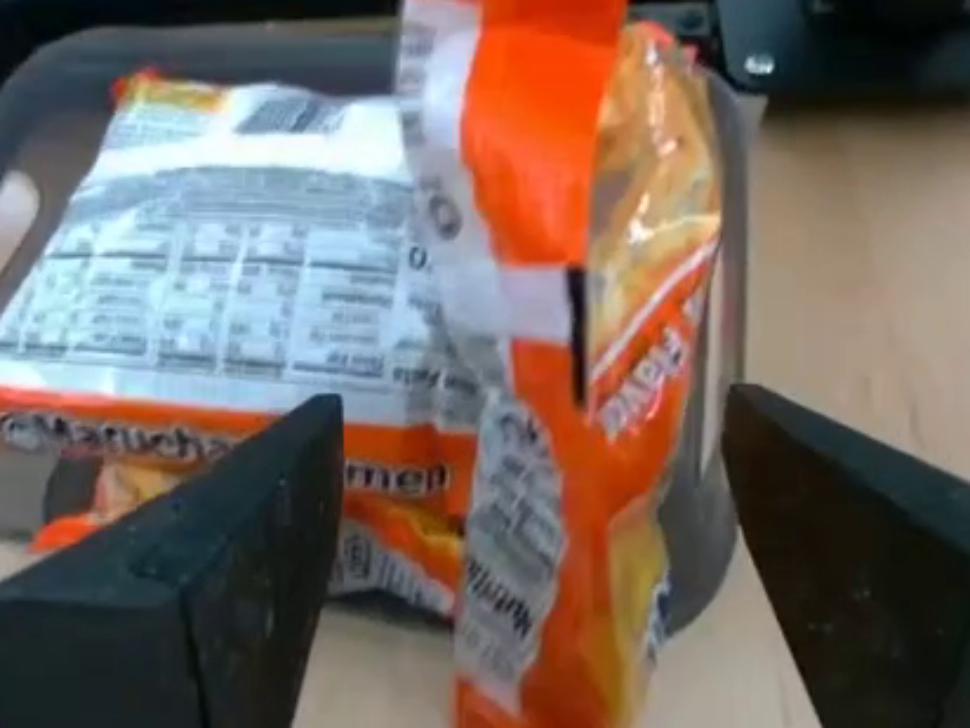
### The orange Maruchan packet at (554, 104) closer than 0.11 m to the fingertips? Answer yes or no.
Yes

